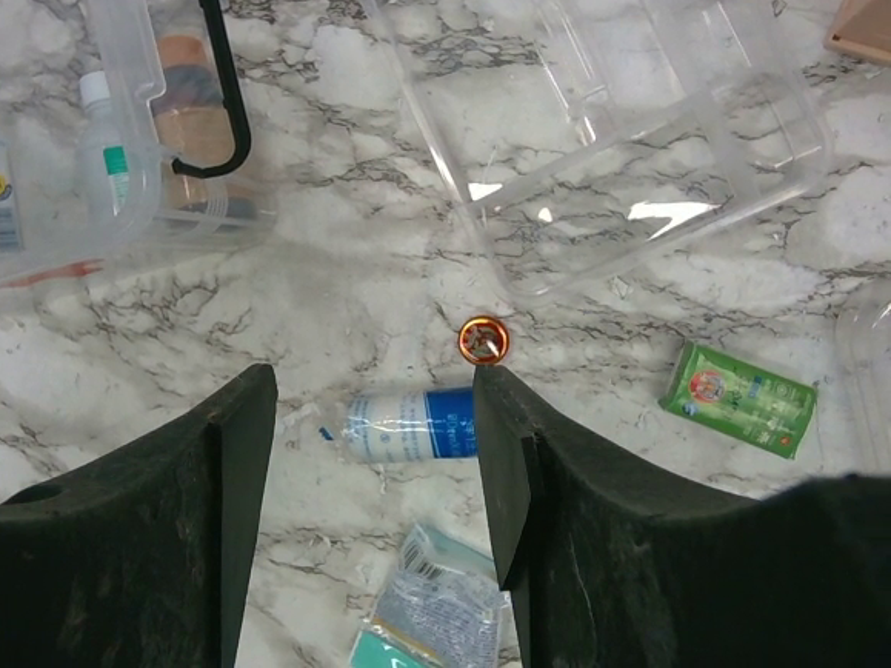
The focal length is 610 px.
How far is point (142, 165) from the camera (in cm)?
22.2
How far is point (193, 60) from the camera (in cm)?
30.9
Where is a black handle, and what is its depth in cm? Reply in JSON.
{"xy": [219, 45], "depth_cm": 26.8}
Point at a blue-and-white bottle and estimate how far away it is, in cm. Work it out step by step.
Location: (414, 422)
Edges: (395, 394), (400, 461)
Size in pixels = sqrt((400 - 395)**2 + (461 - 394)**2) = 67 px
Physical size ~ 3.3 cm
Distance = focal length * physical size / size in pixels = 610 * 3.3 / 67 = 30.0 cm
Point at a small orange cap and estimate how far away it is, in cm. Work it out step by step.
Location: (483, 339)
Edges: (457, 340), (510, 340)
Size in pixels = 510 - 457 = 53 px
Physical size ~ 2.6 cm
Distance = focal length * physical size / size in pixels = 610 * 2.6 / 53 = 29.9 cm
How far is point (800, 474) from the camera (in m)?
0.281
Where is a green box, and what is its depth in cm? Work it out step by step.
Location: (737, 396)
Edges: (726, 434), (754, 365)
Size in pixels = sqrt((754 - 726)**2 + (434 - 365)**2) = 74 px
Physical size ~ 3.3 cm
Distance = focal length * physical size / size in pixels = 610 * 3.3 / 74 = 27.2 cm
